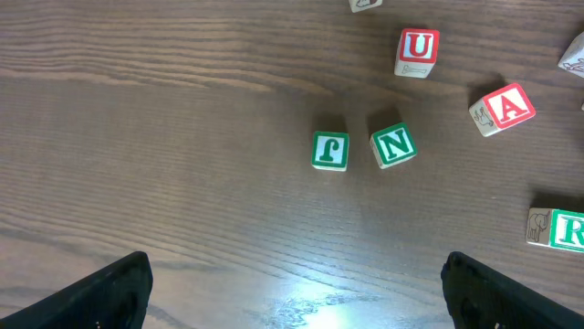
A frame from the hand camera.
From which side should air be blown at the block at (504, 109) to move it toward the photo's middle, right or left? right
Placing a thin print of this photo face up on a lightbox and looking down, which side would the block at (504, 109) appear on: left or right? right
